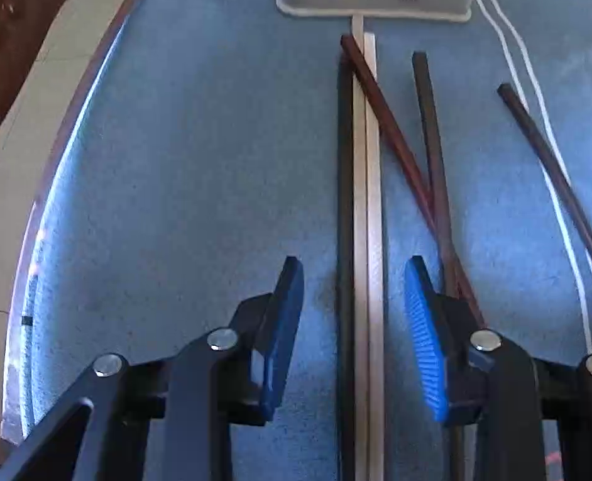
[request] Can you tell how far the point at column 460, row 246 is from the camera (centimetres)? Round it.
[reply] ~15cm
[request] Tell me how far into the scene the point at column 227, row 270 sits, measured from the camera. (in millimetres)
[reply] ~140mm
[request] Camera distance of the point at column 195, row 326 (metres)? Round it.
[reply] ~0.13m
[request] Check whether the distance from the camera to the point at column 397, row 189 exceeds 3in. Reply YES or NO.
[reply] YES
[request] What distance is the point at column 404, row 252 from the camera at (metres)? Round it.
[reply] ~0.15m
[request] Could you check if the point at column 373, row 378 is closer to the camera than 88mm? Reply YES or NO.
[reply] NO
